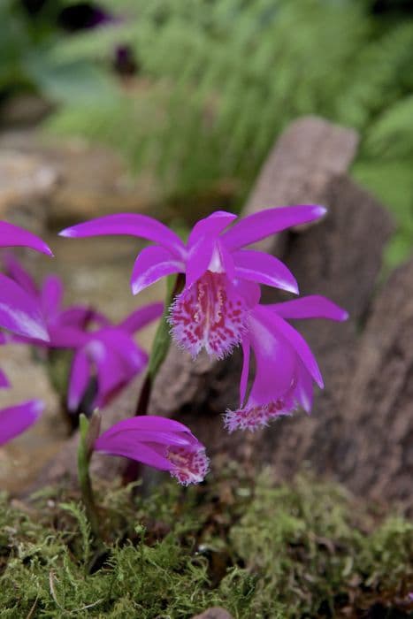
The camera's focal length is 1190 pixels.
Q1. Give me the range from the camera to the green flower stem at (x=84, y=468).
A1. 14.6 in

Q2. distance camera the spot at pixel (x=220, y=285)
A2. 13.3 in

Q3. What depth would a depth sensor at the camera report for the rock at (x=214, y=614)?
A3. 13.1 in

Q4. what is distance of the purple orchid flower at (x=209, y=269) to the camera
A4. 13.2 in

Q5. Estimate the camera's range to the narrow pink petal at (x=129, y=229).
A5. 13.8 in

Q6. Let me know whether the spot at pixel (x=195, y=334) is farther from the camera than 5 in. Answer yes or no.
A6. Yes

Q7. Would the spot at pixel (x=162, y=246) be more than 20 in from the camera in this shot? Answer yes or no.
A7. No

